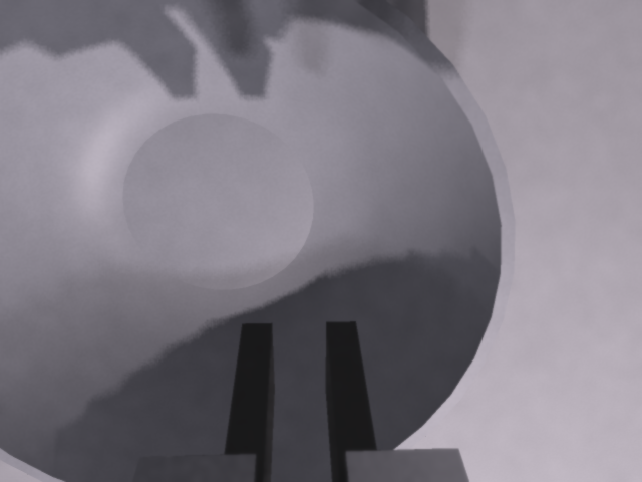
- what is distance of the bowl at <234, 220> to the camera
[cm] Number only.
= 16.8
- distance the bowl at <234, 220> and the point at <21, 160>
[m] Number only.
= 0.058
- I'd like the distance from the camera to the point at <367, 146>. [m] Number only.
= 0.152
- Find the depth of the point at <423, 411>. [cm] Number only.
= 14.5
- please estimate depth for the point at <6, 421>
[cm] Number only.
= 14.3
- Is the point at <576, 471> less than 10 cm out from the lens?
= no
